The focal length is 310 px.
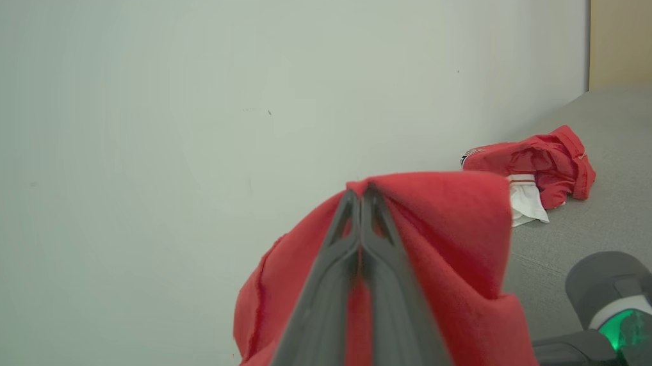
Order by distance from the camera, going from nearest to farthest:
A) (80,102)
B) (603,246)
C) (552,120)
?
1. (603,246)
2. (80,102)
3. (552,120)

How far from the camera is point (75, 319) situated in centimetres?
49.9

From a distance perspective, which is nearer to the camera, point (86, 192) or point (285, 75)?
point (86, 192)

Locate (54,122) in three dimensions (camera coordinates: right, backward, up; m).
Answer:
(-0.380, -0.455, 0.085)

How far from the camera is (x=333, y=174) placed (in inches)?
27.44

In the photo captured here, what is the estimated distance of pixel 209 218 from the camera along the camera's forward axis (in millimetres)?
579

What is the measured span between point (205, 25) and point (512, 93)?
975 millimetres

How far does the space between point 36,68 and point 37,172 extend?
0.141 metres

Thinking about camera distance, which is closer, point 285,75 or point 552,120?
point 285,75

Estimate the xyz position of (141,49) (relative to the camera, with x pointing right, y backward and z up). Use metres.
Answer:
(-0.279, -0.491, 0.203)

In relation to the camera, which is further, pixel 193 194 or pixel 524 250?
pixel 193 194

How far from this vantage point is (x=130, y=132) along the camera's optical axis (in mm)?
502

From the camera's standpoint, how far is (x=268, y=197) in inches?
24.84

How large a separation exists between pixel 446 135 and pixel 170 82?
0.695 metres

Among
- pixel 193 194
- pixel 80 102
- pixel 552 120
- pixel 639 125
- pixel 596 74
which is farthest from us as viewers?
pixel 596 74

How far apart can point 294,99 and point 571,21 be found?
1.298 meters

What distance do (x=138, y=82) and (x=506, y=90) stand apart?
103.6 cm

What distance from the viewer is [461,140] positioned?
0.905 meters

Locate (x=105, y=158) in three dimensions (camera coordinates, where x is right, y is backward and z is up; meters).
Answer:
(-0.331, -0.490, 0.037)

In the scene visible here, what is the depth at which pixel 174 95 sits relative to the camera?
523 mm

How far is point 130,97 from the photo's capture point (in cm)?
49.5

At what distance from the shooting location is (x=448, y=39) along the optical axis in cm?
80.4

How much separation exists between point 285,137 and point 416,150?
0.374 meters
